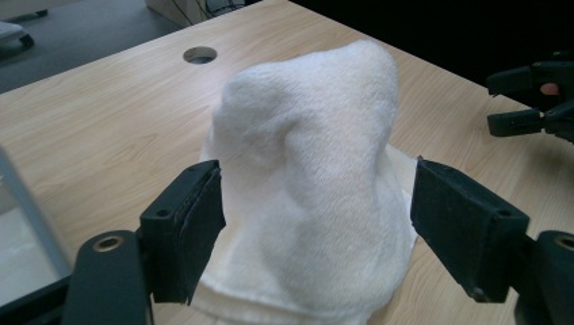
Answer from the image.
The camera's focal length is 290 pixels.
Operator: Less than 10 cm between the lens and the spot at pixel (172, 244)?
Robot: Yes
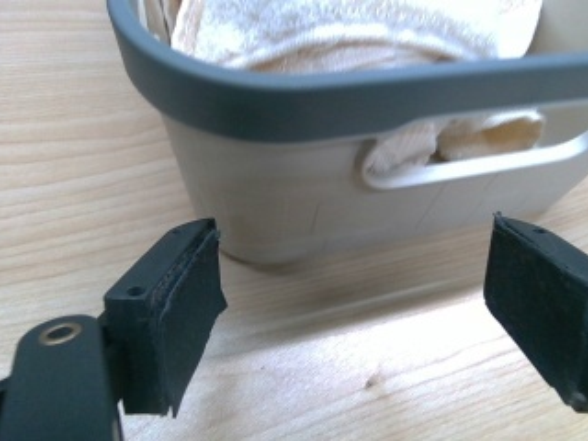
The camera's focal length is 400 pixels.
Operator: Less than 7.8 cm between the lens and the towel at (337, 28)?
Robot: No
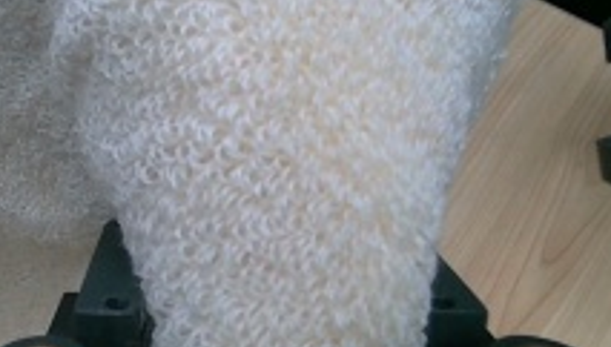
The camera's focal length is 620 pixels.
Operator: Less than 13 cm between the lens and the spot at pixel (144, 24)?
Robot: Yes
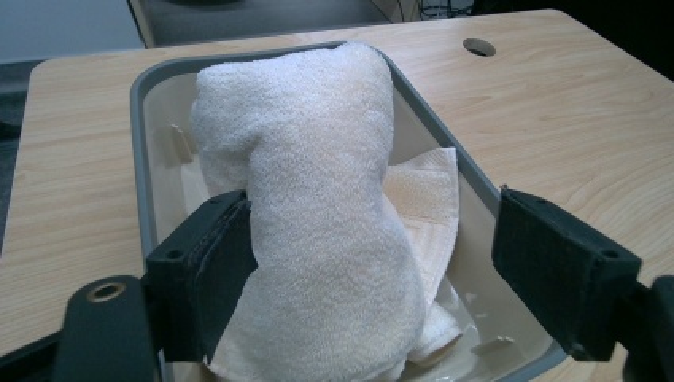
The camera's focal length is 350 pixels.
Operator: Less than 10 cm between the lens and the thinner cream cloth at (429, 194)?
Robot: No
